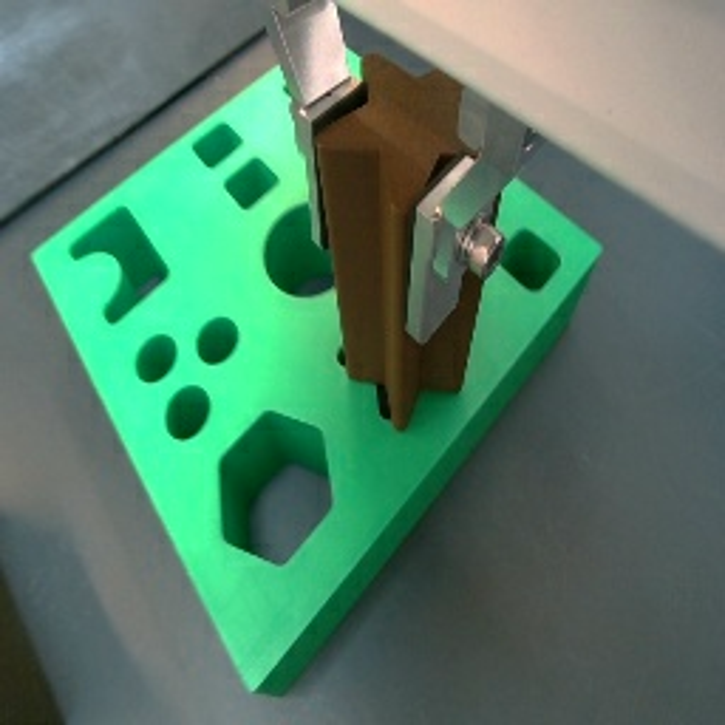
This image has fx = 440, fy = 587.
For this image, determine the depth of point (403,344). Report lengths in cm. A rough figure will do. About 16 cm.
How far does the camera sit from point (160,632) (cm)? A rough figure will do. About 22 cm.
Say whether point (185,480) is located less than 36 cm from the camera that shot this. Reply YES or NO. YES.
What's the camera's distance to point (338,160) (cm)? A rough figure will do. About 13 cm.
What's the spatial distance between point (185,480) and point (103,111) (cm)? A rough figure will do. About 29 cm.
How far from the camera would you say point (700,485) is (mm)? About 227 mm.
